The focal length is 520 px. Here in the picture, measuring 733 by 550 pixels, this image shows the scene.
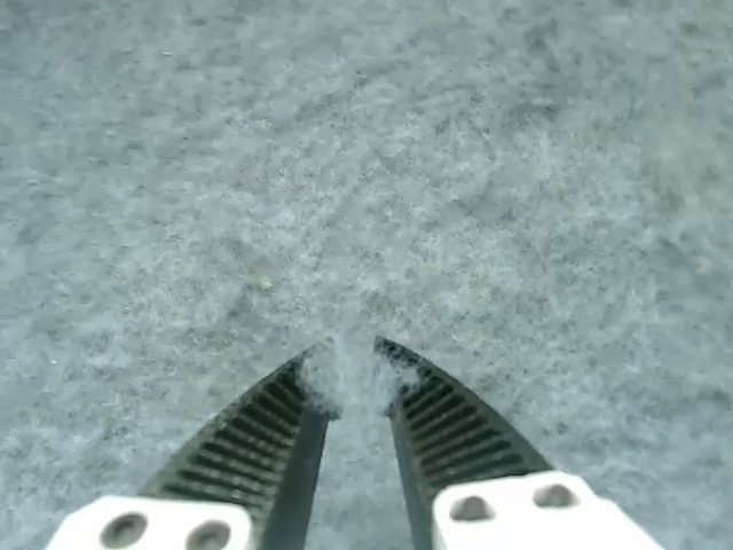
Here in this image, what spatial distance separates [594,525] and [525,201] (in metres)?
0.112

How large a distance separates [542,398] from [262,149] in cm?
12.2

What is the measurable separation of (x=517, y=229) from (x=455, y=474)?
0.094 m

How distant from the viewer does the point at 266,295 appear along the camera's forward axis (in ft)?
0.540

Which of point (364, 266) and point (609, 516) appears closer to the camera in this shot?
point (609, 516)

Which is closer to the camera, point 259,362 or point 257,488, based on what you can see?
point 257,488

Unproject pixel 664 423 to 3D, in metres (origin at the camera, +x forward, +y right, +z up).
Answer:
(0.141, 0.081, -0.040)

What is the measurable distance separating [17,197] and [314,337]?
12.3 centimetres

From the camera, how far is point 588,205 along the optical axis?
0.162 metres

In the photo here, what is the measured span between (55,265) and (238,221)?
65mm

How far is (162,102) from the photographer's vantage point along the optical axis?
0.635 ft

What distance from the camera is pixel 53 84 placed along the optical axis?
20.3cm

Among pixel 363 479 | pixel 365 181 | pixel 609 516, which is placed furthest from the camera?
pixel 365 181

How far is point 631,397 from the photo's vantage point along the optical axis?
0.473 feet

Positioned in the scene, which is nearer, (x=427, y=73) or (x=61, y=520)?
(x=61, y=520)

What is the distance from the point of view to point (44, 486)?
154mm

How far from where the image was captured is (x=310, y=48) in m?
0.194

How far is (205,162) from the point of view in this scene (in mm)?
183

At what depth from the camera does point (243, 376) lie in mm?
158

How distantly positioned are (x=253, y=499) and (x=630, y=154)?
0.152m

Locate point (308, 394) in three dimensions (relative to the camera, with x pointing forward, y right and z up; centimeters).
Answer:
(11.7, -1.3, -2.7)

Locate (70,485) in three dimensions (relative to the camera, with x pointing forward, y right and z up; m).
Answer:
(0.154, -0.088, -0.062)

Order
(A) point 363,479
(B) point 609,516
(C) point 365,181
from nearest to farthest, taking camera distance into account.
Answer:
(B) point 609,516, (A) point 363,479, (C) point 365,181
